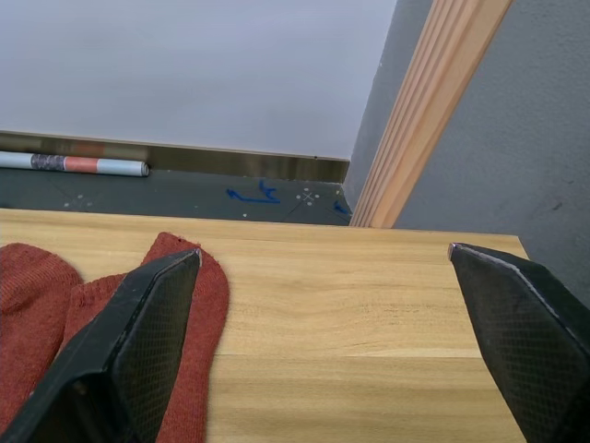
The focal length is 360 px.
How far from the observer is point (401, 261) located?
27.5cm

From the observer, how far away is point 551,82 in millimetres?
505

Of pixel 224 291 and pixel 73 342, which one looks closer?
pixel 73 342

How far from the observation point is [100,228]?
0.267 m

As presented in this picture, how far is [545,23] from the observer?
477 millimetres

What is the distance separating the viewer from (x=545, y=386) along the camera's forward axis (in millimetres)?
66

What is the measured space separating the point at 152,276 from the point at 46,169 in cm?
134.8

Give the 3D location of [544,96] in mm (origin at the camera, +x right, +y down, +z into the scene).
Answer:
(363, -181, 521)

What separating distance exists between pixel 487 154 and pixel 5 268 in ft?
2.206

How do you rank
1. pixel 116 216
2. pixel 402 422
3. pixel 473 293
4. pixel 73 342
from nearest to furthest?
pixel 73 342 < pixel 473 293 < pixel 402 422 < pixel 116 216

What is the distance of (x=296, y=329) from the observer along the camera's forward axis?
0.231m

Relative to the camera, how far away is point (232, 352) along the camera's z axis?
221 millimetres

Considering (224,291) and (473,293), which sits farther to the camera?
(224,291)

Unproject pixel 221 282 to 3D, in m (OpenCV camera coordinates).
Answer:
(-0.051, 0.043, 0.249)

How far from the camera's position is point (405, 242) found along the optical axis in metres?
0.289

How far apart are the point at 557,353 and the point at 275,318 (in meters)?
0.187

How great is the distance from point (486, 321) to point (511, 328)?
11 mm

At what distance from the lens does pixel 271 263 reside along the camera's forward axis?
0.262 metres

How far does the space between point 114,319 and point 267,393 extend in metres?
0.164

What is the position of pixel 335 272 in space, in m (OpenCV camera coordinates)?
(0.028, 0.038, 0.262)

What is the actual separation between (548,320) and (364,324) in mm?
178

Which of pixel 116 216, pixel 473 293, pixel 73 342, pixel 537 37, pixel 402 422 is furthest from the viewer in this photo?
pixel 537 37

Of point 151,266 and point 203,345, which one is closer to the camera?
point 151,266
